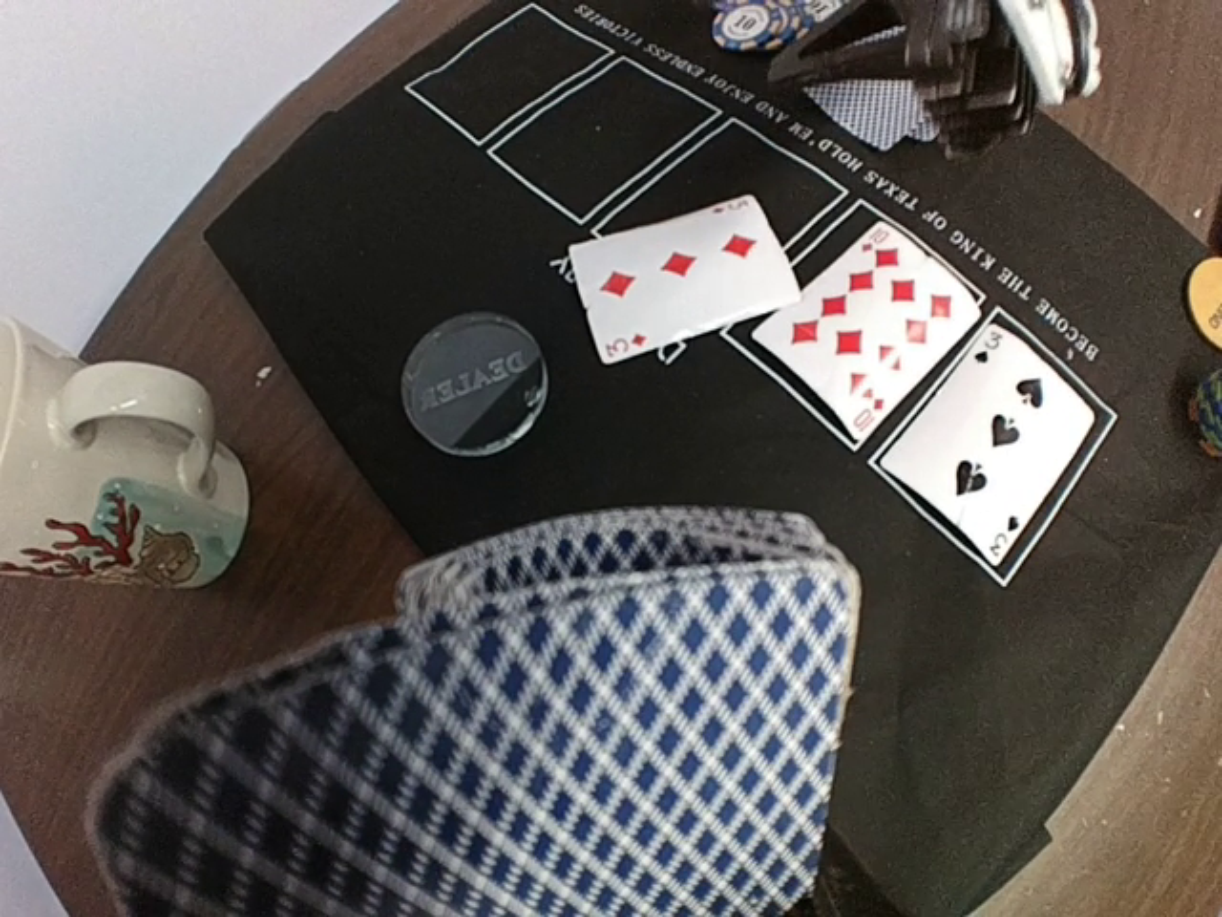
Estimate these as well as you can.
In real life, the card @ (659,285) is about 8.7 cm long.
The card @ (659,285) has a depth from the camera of 25.8 cm.
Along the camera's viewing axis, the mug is 18.2 cm out.
